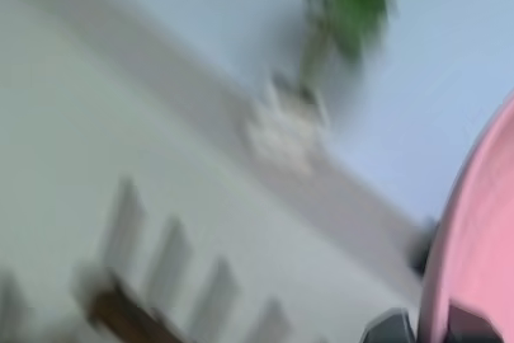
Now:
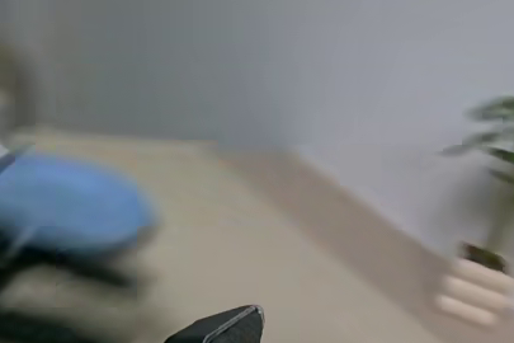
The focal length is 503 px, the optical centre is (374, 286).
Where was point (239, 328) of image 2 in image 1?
on the gripper
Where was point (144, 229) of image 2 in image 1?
out of view
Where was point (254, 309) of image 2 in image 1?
on the gripper
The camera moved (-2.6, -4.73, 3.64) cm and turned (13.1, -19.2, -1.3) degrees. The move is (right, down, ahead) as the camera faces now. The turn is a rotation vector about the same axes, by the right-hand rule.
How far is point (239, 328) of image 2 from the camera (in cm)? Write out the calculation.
In image 1: it moves with the camera, so can't triangulate
Depth by eye ≈ 8.8 cm
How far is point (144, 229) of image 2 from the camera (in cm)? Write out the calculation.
In image 1: out of view, so can't triangulate
Depth by eye ≈ 50.8 cm
